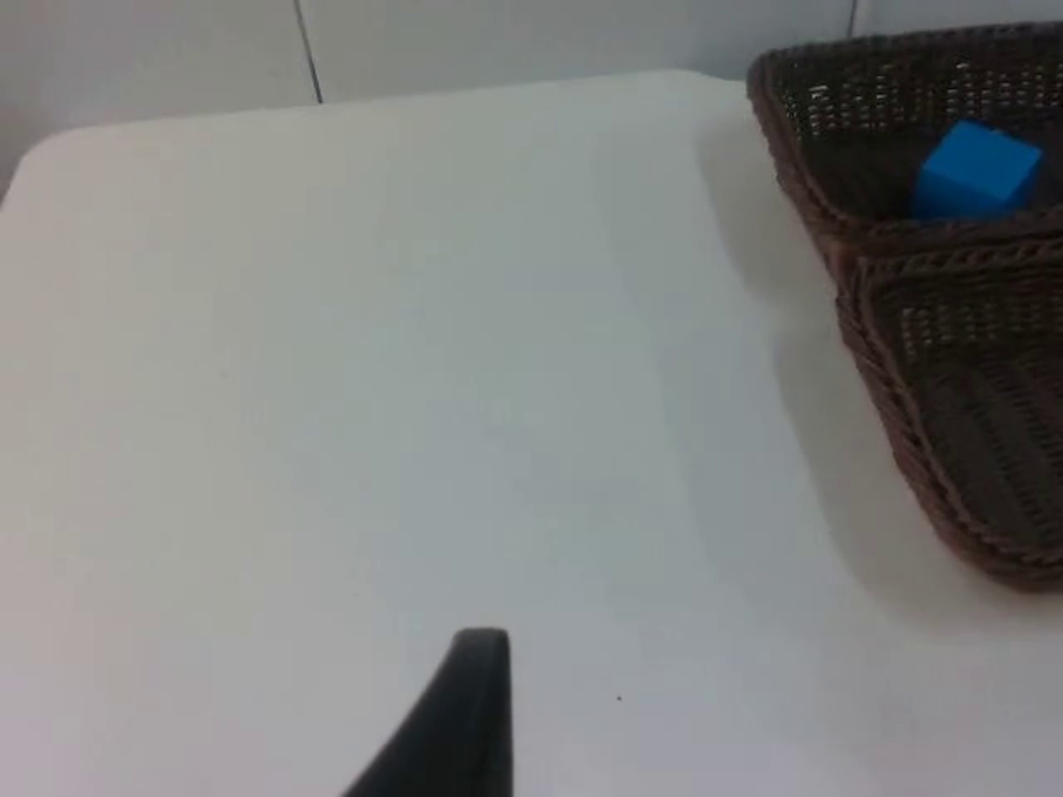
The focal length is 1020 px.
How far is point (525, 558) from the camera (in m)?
0.480
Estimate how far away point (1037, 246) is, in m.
0.517
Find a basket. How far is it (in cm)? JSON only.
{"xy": [954, 332], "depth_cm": 53.1}
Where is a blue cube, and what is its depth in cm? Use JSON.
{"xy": [980, 173], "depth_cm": 55.2}
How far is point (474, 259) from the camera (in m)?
0.630
